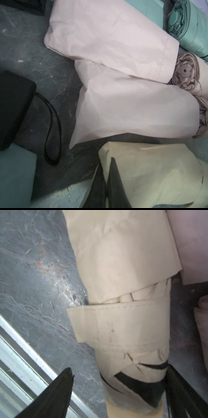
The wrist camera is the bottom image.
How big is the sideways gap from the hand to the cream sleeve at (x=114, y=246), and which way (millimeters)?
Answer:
2 millimeters to the left.
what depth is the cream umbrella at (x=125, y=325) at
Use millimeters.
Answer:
About 74 millimeters.
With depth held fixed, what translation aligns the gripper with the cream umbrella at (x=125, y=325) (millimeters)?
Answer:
5 millimeters to the right, 47 millimeters up.
